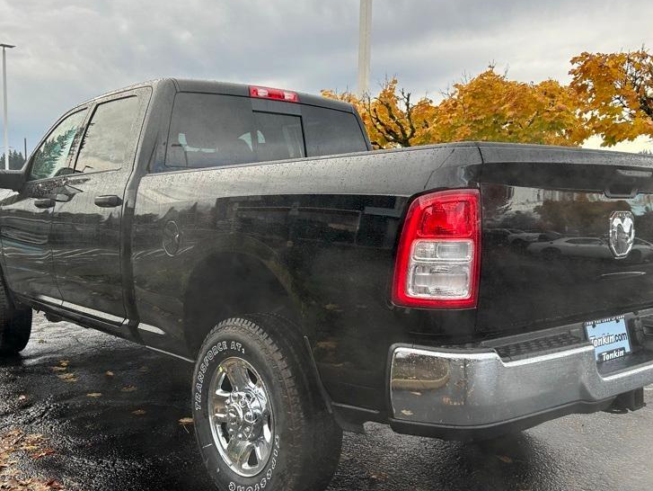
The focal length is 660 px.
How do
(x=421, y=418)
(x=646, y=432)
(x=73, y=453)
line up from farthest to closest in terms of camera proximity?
(x=646, y=432) → (x=73, y=453) → (x=421, y=418)

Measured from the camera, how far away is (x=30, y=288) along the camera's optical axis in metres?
5.02

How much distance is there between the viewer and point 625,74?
9.35 m

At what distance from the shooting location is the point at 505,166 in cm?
240

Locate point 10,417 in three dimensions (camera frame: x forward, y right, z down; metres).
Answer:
(4.25, -2.09, 1.14)

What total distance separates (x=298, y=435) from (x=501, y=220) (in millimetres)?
1185

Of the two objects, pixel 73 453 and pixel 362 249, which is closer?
pixel 362 249

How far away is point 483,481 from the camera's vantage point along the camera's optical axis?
3500 mm

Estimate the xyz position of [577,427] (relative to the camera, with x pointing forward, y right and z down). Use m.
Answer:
(4.40, 1.66, 1.20)

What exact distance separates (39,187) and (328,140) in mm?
2194

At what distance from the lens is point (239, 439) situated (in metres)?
3.10

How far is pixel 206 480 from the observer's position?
342cm

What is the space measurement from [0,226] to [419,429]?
4428 mm

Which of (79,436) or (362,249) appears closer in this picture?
(362,249)

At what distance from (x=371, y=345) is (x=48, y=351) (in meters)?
4.71

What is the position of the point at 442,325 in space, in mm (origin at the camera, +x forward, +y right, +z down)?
(2296, 401, 279)

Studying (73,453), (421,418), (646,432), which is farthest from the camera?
(646,432)

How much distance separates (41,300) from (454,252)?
3.67 meters

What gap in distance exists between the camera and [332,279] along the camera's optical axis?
2561 millimetres

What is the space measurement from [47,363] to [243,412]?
339 centimetres

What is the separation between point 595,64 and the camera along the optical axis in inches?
369

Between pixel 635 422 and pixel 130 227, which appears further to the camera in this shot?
pixel 635 422

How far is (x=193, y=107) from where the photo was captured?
4.01 m
